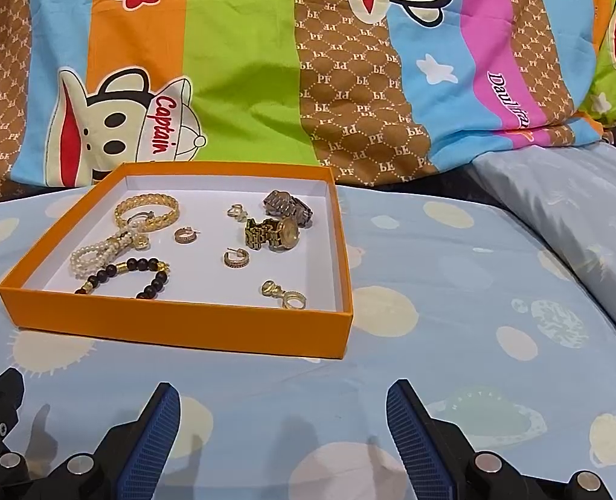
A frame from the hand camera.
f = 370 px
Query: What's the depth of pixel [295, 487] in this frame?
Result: 0.125 m from the camera.
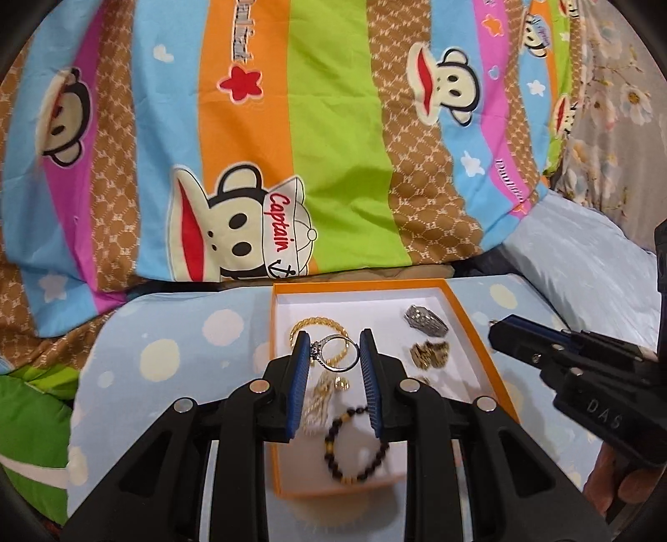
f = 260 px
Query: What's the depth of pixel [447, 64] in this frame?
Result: 0.362 m from the camera.
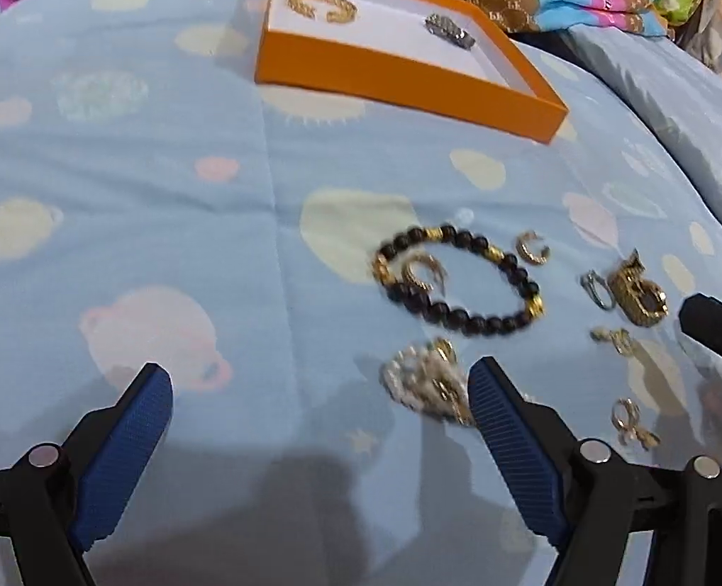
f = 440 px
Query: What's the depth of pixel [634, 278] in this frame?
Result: 0.204 m from the camera.
